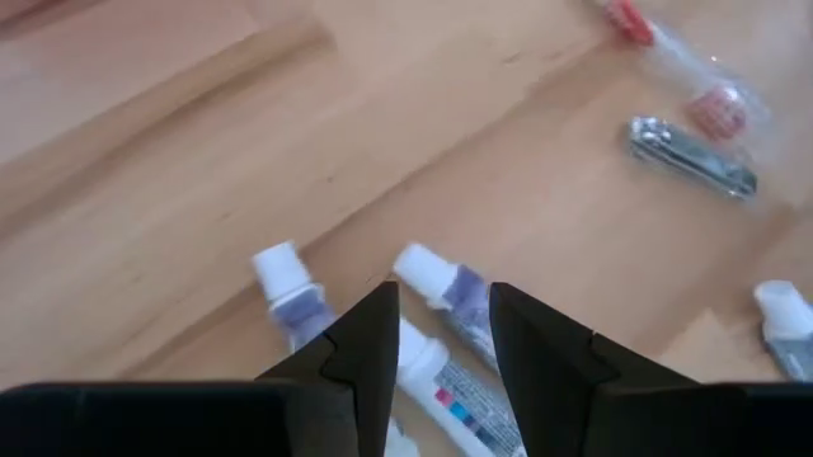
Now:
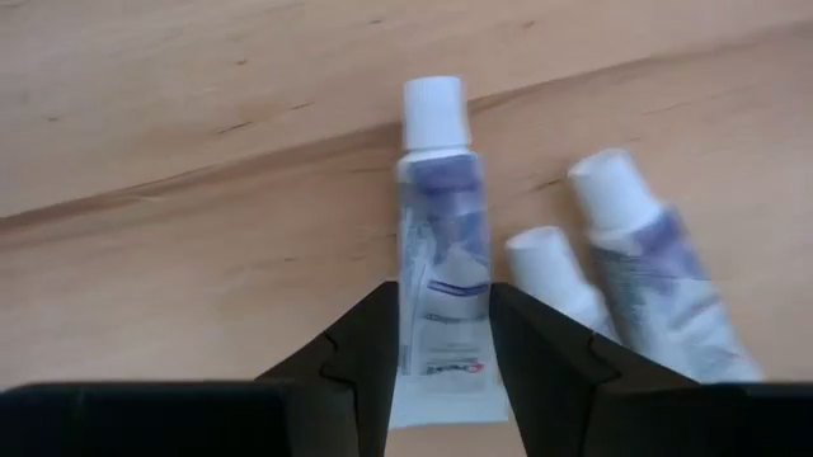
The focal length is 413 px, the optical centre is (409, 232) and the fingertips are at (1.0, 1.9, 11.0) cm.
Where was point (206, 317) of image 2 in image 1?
out of view
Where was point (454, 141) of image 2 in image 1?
[299, 282]
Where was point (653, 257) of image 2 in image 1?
[464, 304]
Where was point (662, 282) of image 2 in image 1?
[480, 317]
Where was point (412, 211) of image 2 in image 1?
[293, 337]
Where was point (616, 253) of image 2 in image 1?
[444, 309]
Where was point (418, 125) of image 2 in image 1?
[271, 281]
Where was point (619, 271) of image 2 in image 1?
[452, 320]
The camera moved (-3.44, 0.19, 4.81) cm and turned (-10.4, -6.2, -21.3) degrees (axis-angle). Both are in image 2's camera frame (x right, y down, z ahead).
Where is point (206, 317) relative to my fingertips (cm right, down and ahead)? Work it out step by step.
In image 1: out of view, so can't triangulate
Estimated depth ≈ 12.3 cm
Right of the camera = (x - centre x) * depth / focal length = (206 - 409) * 12.3 / 413 = -6.0 cm
Down from the camera = (y - centre y) * depth / focal length = (317 - 232) * 12.3 / 413 = 2.5 cm
Offset = (right, down, depth) - fingertips = (-6.0, 2.5, 12.3) - (1.0, 1.9, 11.0) = (-7.0, 0.6, 1.3) cm
Would closing now pinch that exact spot? no
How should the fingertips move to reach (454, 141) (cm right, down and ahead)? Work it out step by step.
In image 1: (299, 282)
Lens distortion: small
Corrected for the turn = (299, 282) rotated by (10.4, 6.2, 21.3) degrees = (348, 174)
Parallax in x = 348 - 454 = -106 px
Pixels from centre = 348 - 409 = -61 px
Depth = (focal length * move right - pixels from centre * move ahead) / parallax = (413 * (-3.44) - (-61) * 4.81) / (-106) = (-1420.72 - (-293.41)) / (-106) = -1127.31 / (-106) = 10.6 cm
Right of the camera = (x - centre x) * depth / focal length = (454 - 409) * 10.6 / 413 = 1.2 cm
Down from the camera = (y - centre y) * depth / focal length = (141 - 232) * 10.6 / 413 = -2.3 cm
Offset = (right, down, depth) - fingertips = (1.2, -2.3, 10.6) - (1.0, 1.9, 11.0) = (0.2, -4.2, -0.4) cm
Would closing now pinch that exact spot? no
